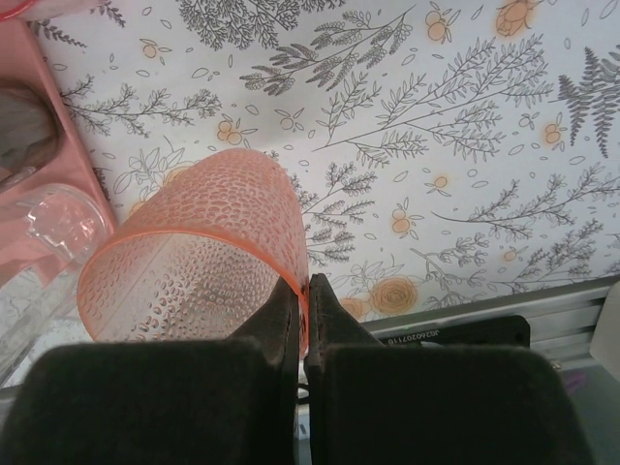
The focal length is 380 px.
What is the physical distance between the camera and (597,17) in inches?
8.87

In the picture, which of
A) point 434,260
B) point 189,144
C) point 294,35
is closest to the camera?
point 294,35

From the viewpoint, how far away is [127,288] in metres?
0.146

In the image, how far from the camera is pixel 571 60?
0.772ft

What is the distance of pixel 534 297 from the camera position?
321 mm

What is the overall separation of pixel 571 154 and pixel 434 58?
12.1 centimetres

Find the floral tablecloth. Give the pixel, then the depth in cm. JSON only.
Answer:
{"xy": [436, 126], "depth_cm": 25.4}

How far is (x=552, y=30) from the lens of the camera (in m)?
0.228

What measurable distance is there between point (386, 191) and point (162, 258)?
16.7 centimetres

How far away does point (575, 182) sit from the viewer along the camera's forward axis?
272mm

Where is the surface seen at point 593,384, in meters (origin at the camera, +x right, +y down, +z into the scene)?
(0.274, 0.149, 0.368)

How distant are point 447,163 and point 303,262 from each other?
0.170m

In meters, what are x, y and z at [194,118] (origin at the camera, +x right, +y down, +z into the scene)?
(-0.078, -0.074, 0.251)

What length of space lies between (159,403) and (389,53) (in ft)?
0.802

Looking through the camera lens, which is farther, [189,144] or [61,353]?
[189,144]

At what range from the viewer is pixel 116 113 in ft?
0.820

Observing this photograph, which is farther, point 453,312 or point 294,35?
point 453,312

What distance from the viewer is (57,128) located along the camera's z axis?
245mm
